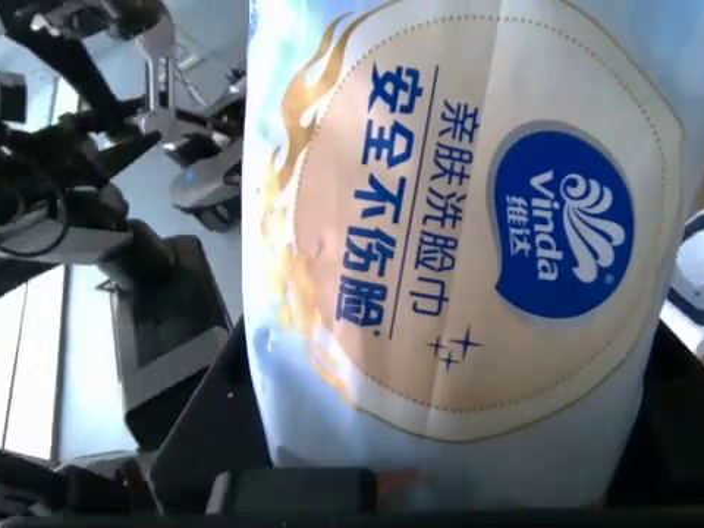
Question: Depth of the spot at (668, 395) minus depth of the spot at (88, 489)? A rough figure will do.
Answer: about -18 inches

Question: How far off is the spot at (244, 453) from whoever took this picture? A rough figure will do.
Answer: about 3 inches

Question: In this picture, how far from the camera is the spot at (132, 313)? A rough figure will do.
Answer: about 34 inches

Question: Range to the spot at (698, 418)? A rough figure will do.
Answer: about 3 inches

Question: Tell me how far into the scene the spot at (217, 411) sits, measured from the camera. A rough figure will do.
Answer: about 3 inches

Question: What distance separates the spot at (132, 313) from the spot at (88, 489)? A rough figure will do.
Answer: about 15 inches

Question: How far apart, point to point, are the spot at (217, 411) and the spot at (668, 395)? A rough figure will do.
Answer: about 3 inches

